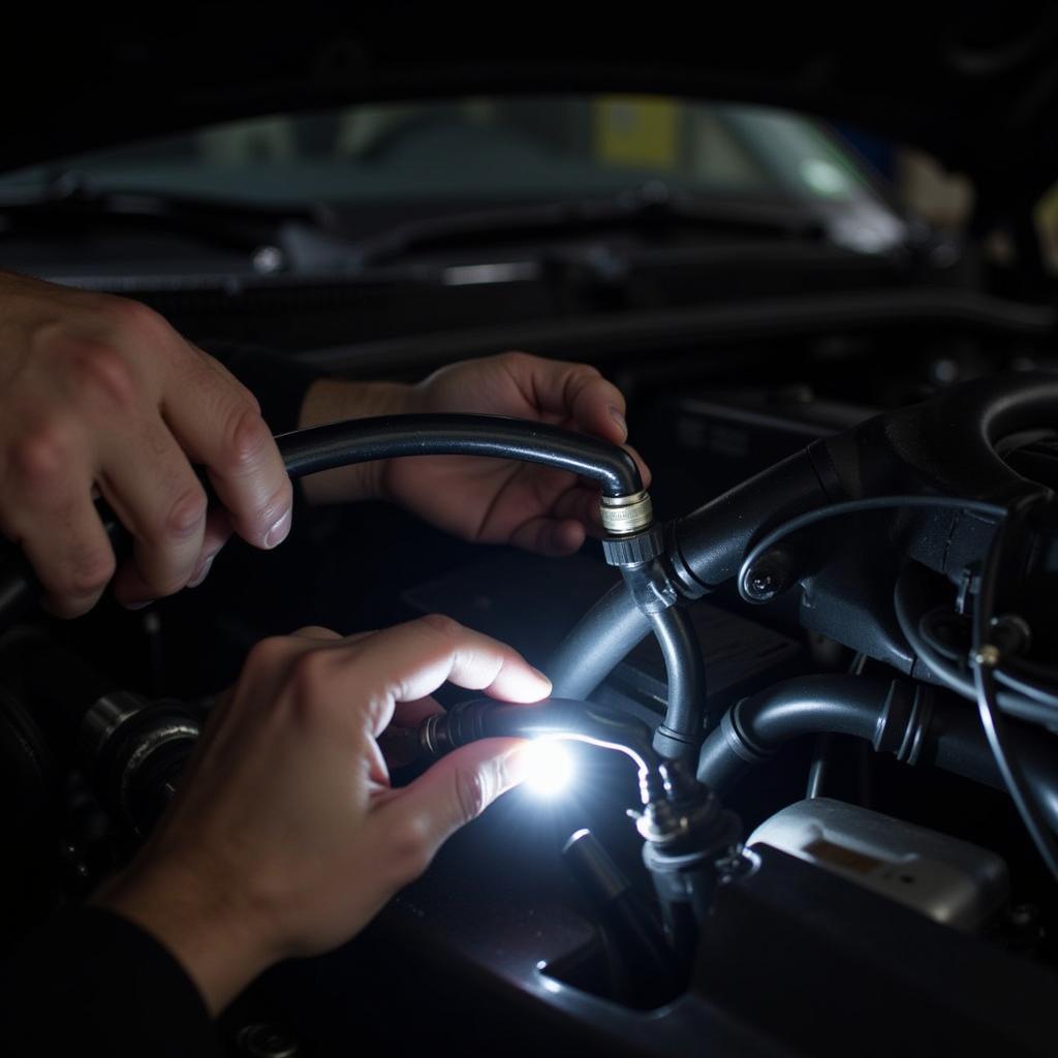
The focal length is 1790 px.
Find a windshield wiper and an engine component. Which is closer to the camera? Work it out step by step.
Windshield wiper: pixel (591, 219), depth: about 175.1 cm
Engine component: pixel (894, 860), depth: about 81.1 cm
Compare the depths: 81.1 < 175.1
Closer: engine component
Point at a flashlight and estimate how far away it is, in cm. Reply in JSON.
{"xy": [547, 733], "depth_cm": 84.3}
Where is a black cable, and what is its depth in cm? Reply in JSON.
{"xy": [845, 510], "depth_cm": 83.4}
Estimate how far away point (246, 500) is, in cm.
88.0
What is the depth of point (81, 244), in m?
1.539
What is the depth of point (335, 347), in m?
1.348
